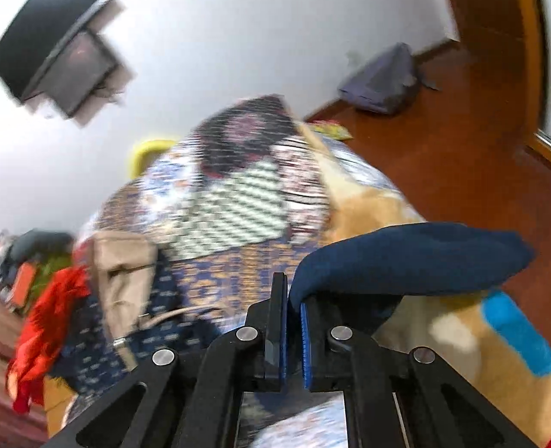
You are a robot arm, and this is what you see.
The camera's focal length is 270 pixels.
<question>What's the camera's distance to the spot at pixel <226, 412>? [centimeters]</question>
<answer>It's about 5.1 centimeters away.</answer>
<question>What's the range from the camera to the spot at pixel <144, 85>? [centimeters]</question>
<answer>Somewhere near 106.8 centimeters.</answer>
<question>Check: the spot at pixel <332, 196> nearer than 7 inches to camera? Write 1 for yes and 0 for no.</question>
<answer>0</answer>
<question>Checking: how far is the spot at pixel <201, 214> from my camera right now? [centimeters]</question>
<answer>It's about 52.1 centimeters away.</answer>
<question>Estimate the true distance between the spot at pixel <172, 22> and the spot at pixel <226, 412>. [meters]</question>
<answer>About 1.387 meters, straight-line.</answer>
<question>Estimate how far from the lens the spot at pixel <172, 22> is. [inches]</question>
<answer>The depth is 35.6 inches.</answer>
